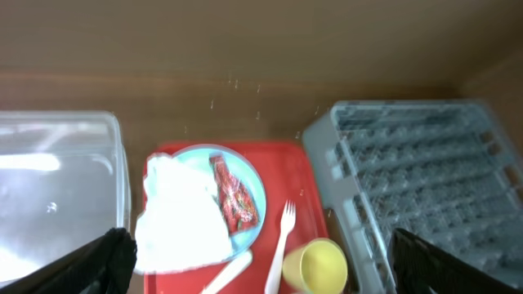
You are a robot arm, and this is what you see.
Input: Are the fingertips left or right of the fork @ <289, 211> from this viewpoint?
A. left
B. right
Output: A
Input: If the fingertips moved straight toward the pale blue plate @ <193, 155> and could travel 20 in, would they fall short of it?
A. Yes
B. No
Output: B
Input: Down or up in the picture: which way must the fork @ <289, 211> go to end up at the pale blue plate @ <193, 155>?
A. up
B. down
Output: A
